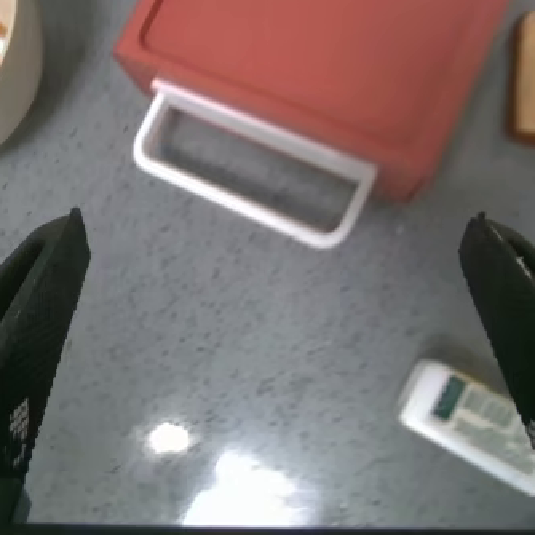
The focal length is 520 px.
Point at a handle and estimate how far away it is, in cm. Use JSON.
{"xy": [176, 98], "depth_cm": 32.7}
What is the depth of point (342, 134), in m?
0.28
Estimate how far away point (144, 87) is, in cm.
35.0
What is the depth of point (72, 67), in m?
0.40
